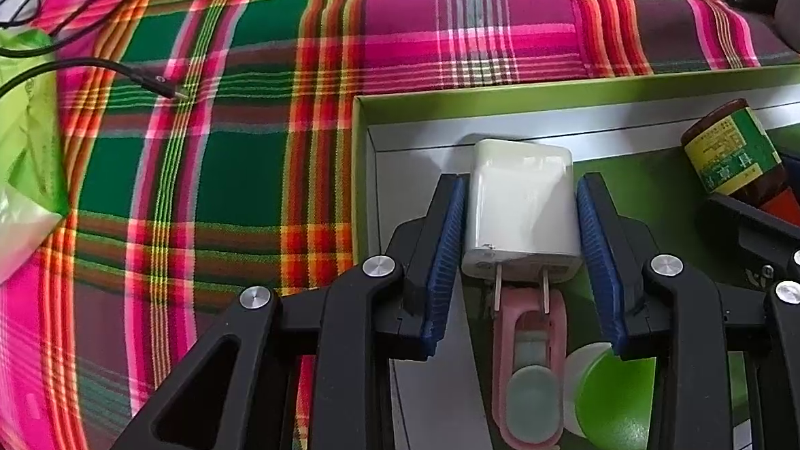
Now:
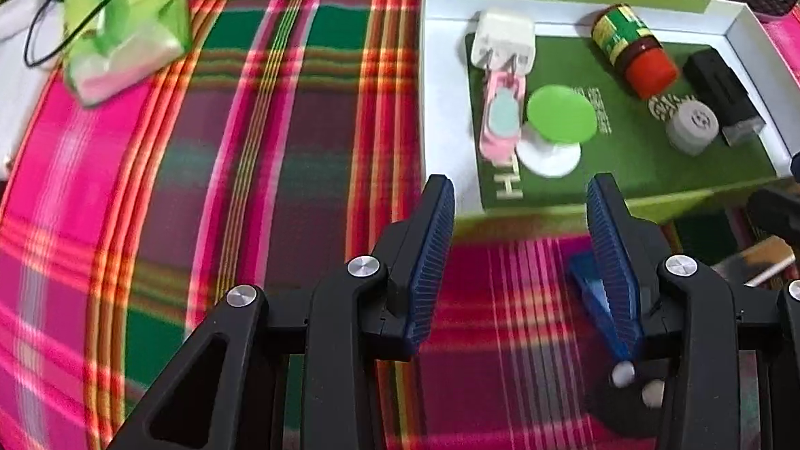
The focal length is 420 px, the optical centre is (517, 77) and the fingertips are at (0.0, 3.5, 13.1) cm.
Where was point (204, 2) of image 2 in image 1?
[79, 118]
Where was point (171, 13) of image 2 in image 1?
[26, 173]
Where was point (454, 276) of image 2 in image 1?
out of view
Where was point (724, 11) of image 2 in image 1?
out of view
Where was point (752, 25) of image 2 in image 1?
out of view
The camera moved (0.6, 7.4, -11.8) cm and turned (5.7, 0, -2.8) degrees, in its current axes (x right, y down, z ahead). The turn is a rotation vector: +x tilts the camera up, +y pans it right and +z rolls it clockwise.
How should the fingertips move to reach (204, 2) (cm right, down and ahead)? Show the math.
In image 1: (79, 118)
Lens distortion: too large to triangulate
Estimated depth ≈ 23.4 cm
Right of the camera ≈ -22.2 cm
Down from the camera ≈ -5.4 cm
From the fingertips = (right, down, depth) - fingertips = (-22.2, -5.4, 23.4) - (0.0, 3.5, 13.1) = (-22.2, -8.9, 10.3) cm
Would closing now pinch that exact spot? no
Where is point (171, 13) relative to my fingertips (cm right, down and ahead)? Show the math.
In image 1: (26, 173)
Lens distortion: too large to triangulate
Estimated depth ≈ 18.7 cm
Right of the camera ≈ -20.9 cm
Down from the camera ≈ -3.9 cm
From the fingertips = (right, down, depth) - fingertips = (-20.9, -3.9, 18.7) - (0.0, 3.5, 13.1) = (-20.9, -7.4, 5.6) cm
Would closing now pinch that exact spot? no
